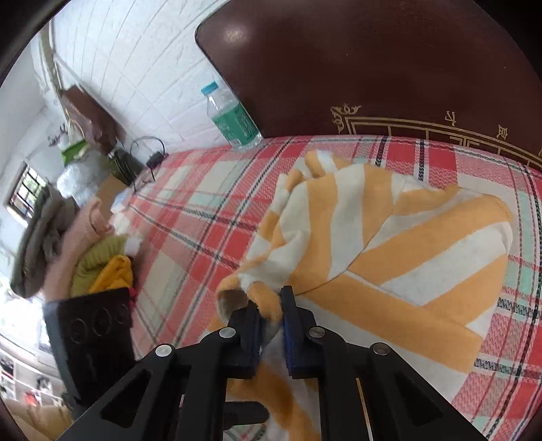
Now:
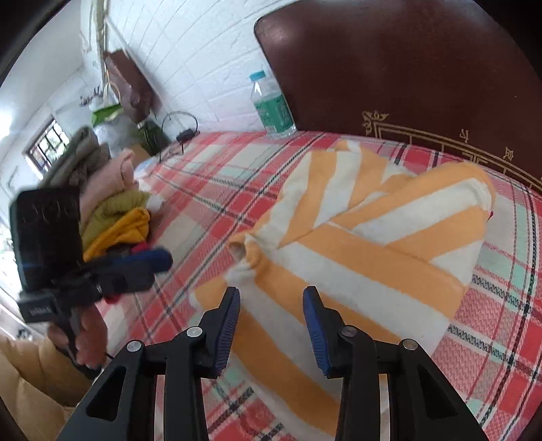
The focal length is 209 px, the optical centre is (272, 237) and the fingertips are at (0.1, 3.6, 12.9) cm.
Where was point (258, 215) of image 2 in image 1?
[239, 254]
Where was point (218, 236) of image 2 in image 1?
[199, 278]
